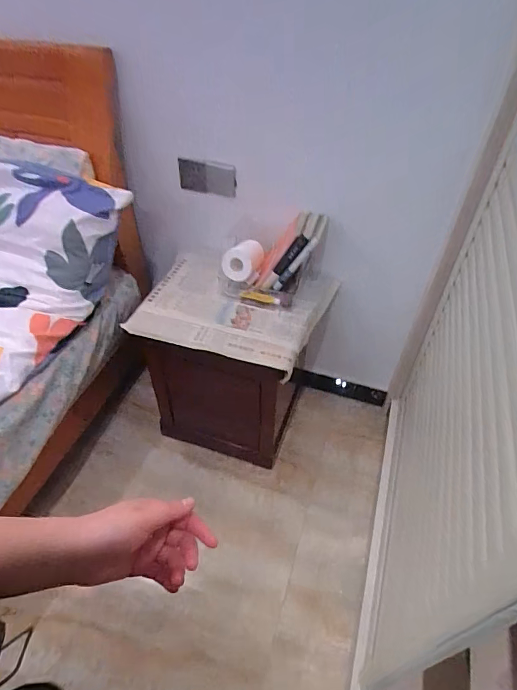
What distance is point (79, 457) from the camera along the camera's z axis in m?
1.346

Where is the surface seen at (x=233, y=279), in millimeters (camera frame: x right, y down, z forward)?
(-72, -187, 1175)

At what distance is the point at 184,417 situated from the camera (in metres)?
1.462

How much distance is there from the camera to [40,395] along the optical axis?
1019 millimetres

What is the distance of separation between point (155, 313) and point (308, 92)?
2.132 ft

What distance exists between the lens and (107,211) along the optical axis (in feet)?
3.547

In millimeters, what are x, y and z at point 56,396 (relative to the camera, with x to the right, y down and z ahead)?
(-526, 135, 1070)

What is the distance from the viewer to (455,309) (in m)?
1.062

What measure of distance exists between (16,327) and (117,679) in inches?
35.53

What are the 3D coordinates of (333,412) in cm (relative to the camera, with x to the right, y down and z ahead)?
(29.0, 26.1, 159.6)

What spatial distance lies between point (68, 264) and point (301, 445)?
0.964 meters

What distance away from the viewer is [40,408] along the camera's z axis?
103.0 centimetres

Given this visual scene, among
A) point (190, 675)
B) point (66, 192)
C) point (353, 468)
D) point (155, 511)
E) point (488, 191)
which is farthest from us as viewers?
point (353, 468)

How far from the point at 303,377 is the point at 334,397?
0.482 ft

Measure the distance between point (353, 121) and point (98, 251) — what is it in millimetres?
746

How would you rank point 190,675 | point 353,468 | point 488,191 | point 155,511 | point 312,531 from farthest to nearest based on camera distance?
point 353,468 → point 312,531 → point 190,675 → point 488,191 → point 155,511

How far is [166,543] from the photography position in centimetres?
39.3

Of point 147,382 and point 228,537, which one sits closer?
point 228,537

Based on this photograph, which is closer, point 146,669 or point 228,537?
point 146,669

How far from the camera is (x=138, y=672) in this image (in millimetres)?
1024

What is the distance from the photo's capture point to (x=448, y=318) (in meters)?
1.092

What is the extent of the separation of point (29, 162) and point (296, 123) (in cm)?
74.8

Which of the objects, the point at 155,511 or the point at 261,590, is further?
the point at 261,590
